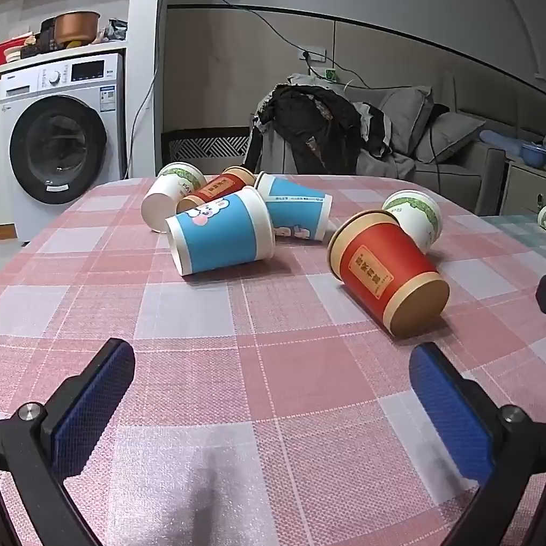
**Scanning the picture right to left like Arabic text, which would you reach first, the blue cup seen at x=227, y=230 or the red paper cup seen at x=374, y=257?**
the red paper cup

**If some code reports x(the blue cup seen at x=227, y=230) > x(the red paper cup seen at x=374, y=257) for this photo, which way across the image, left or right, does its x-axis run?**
left

